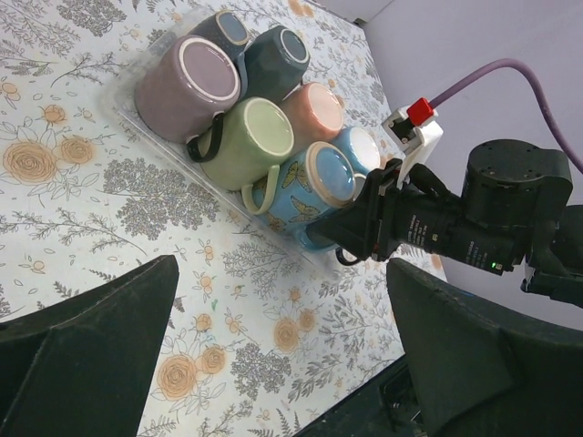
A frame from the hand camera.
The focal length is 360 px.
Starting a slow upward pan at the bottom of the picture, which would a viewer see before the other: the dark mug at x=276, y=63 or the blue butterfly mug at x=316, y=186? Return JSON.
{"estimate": "the blue butterfly mug"}
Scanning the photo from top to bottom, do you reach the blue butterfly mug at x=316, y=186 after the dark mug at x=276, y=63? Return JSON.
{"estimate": "yes"}
